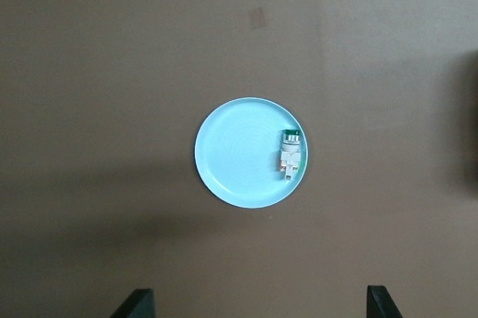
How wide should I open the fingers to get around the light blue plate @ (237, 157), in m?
0.185 metres.
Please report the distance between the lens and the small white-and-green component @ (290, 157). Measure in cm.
57.0 centimetres.
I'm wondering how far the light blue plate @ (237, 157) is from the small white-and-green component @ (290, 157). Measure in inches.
3.7 inches.
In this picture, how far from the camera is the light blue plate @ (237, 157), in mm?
598 millimetres.
